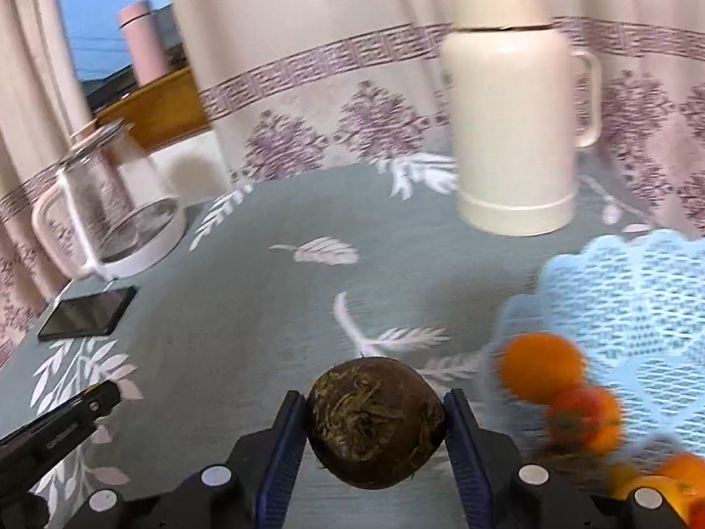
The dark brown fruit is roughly 4.0 cm across.
